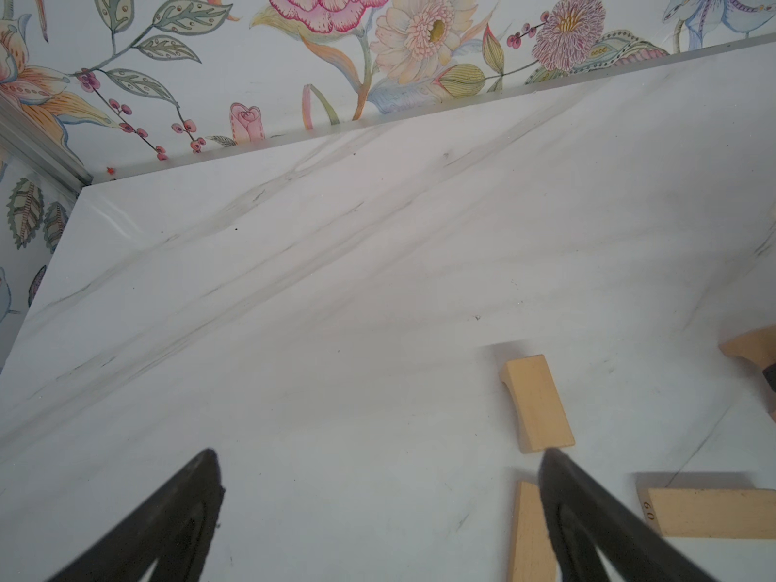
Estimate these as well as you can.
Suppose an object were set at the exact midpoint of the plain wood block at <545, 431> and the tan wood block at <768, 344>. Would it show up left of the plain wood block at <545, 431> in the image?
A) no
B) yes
A
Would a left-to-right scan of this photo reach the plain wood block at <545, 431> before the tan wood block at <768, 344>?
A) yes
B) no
A
